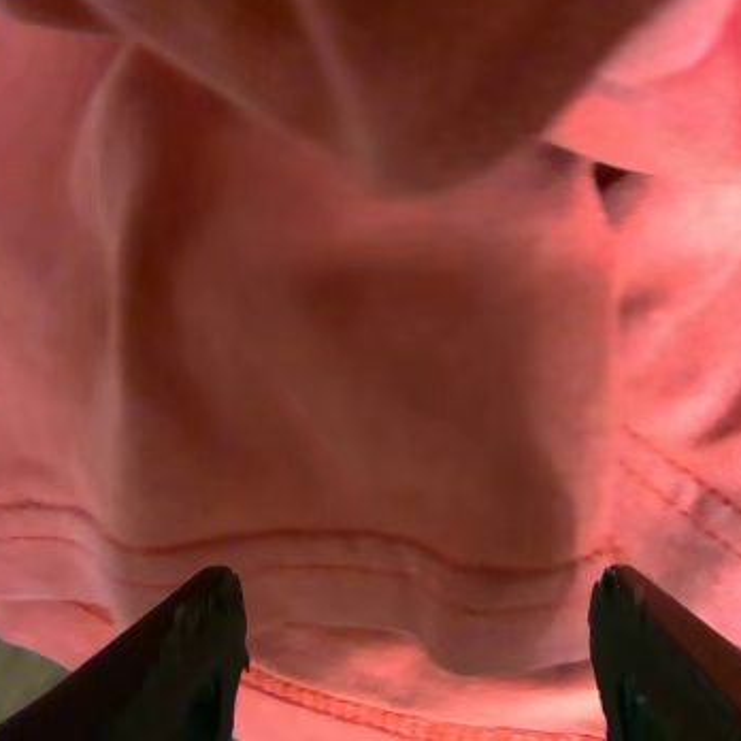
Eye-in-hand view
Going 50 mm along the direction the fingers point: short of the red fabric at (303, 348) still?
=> No.
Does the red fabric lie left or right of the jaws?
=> Left.
